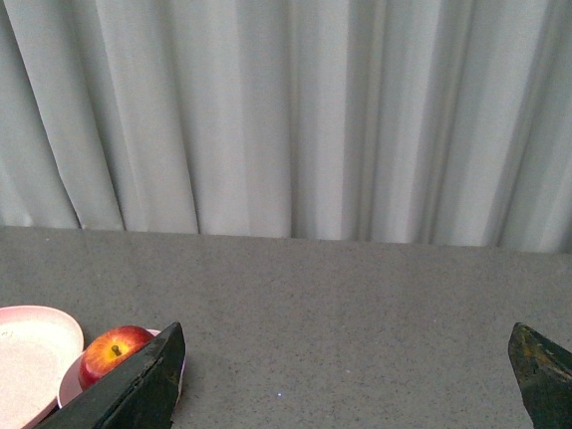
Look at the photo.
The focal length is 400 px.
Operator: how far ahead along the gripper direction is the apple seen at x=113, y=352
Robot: Around 18.9 cm.
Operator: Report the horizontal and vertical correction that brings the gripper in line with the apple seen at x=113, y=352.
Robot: Left 18.8 cm, down 20.1 cm.
